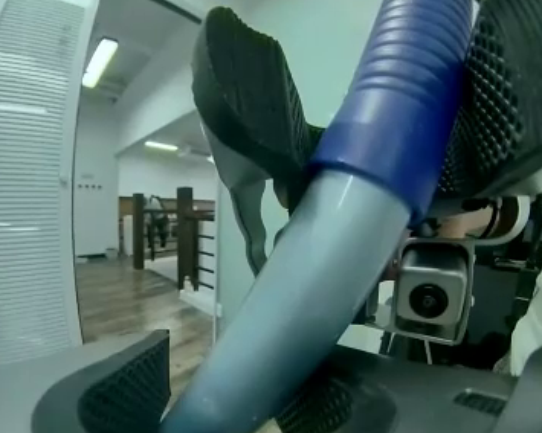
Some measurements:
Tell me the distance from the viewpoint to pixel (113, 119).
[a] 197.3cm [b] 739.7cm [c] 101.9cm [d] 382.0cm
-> [d] 382.0cm
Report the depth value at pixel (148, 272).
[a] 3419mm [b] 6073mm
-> [a] 3419mm
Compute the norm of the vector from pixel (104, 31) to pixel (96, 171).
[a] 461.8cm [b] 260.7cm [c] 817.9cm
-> [b] 260.7cm
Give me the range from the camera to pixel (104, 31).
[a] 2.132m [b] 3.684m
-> [a] 2.132m
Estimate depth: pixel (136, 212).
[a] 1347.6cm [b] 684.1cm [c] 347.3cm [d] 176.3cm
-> [c] 347.3cm
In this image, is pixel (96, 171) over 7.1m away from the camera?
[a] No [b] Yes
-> [a] No
